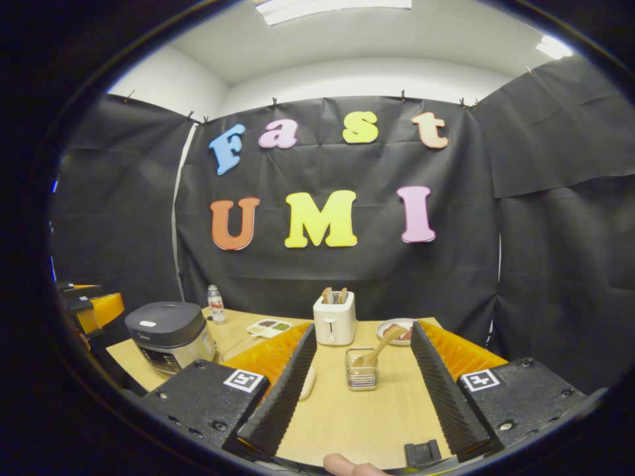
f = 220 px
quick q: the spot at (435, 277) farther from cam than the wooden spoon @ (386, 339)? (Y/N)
Y
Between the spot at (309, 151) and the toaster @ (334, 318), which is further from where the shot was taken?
spot at (309, 151)
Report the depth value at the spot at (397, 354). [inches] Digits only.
20.9
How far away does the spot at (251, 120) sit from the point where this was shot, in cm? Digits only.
121.3
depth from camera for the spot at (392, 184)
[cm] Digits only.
98.6
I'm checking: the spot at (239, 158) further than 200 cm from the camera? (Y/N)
N
